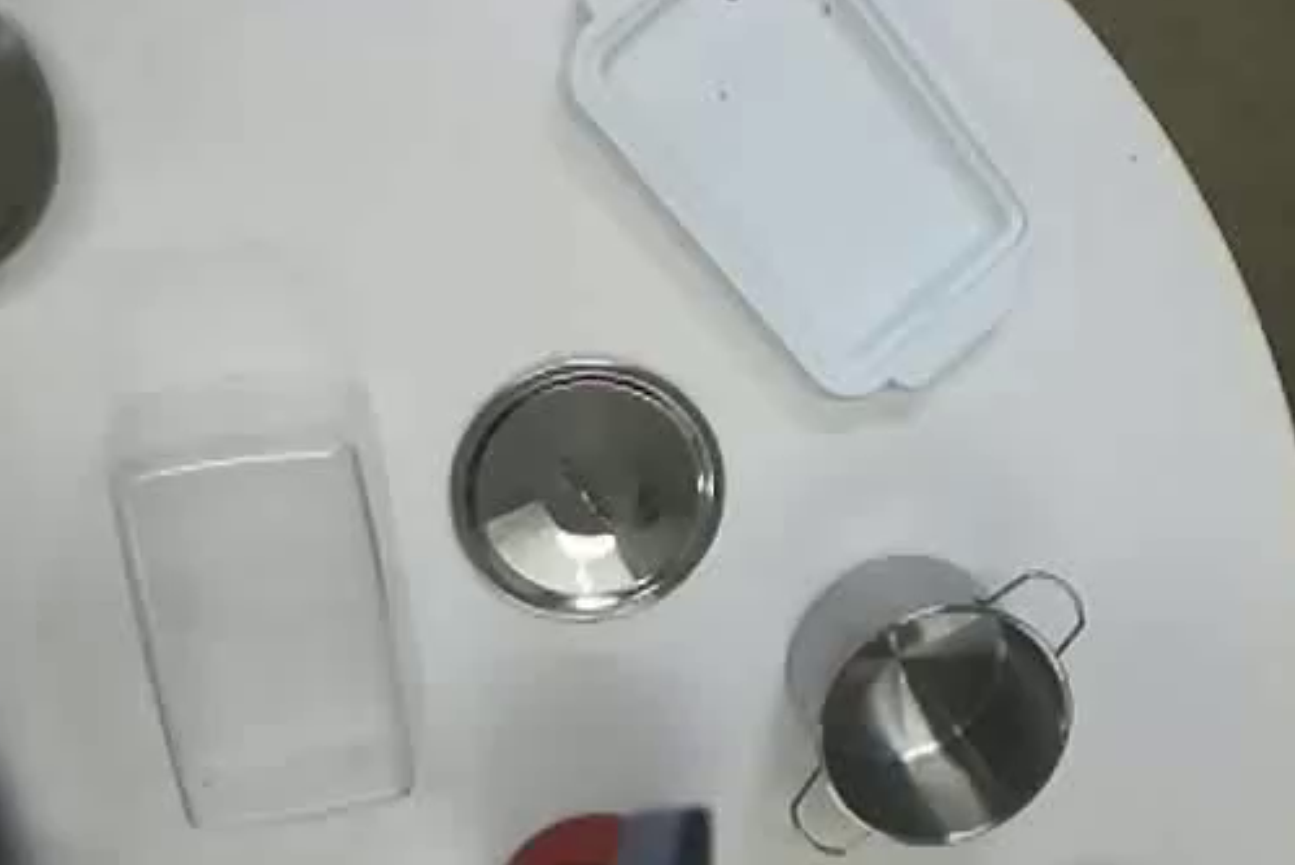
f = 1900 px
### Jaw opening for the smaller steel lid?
Probably around 96mm.

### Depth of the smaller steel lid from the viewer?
I'd estimate 674mm.

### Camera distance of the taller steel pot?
The taller steel pot sits about 667mm away.

